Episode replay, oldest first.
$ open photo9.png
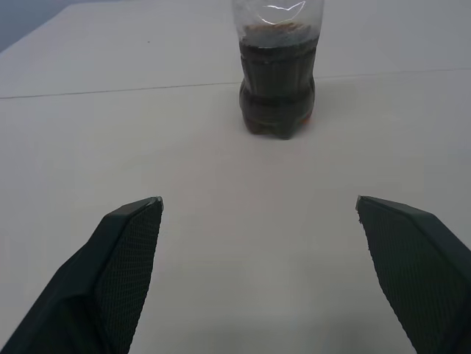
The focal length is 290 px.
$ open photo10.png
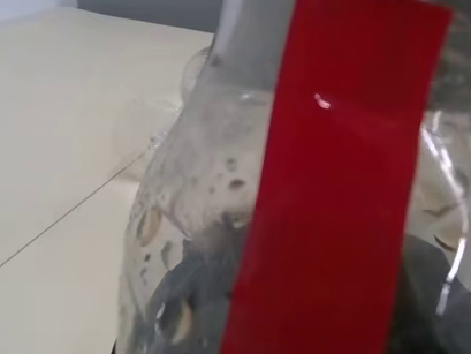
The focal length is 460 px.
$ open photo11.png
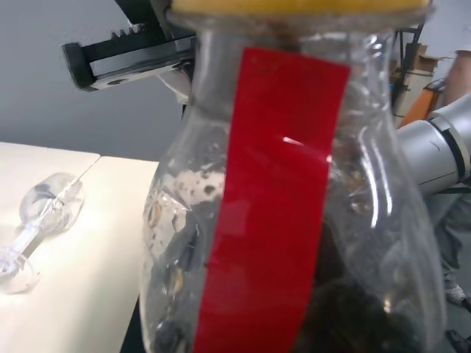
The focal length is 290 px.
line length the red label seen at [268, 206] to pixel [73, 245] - 400 millimetres
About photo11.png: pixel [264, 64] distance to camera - 67 millimetres
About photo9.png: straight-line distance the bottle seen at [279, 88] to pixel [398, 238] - 142 millimetres
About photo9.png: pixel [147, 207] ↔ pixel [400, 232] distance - 72 millimetres
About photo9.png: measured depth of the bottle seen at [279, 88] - 197 millimetres
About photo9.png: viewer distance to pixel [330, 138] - 218 millimetres
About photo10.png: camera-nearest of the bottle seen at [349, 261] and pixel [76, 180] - the bottle seen at [349, 261]
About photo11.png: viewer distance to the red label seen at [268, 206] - 65 millimetres
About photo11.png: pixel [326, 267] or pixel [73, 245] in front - pixel [326, 267]
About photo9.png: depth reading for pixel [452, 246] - 64 millimetres
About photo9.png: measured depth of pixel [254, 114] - 214 millimetres
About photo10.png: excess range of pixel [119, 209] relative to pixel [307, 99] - 237 millimetres
